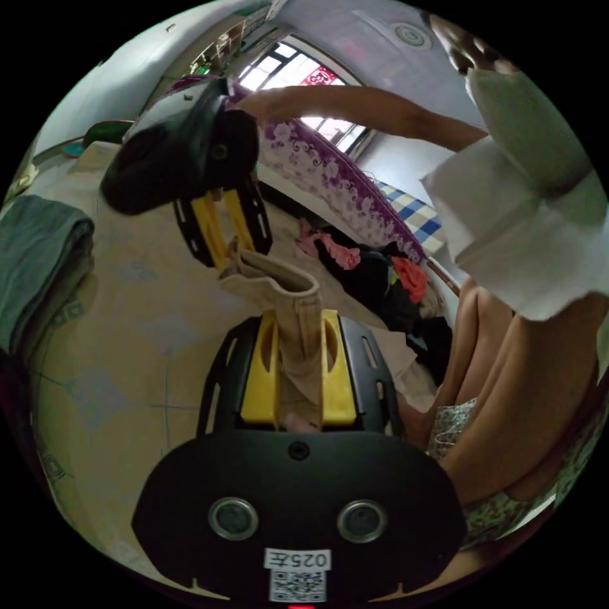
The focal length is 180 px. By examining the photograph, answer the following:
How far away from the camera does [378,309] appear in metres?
1.496

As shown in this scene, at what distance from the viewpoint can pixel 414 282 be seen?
1.612 metres

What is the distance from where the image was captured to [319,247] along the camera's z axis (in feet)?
4.957

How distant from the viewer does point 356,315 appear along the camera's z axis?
1.206m

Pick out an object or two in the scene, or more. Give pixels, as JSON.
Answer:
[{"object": "beige shorts", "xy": [287, 298]}, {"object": "tan patterned mat", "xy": [117, 330]}, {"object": "folded grey garment", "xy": [34, 260]}]

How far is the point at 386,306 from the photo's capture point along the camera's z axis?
1494mm
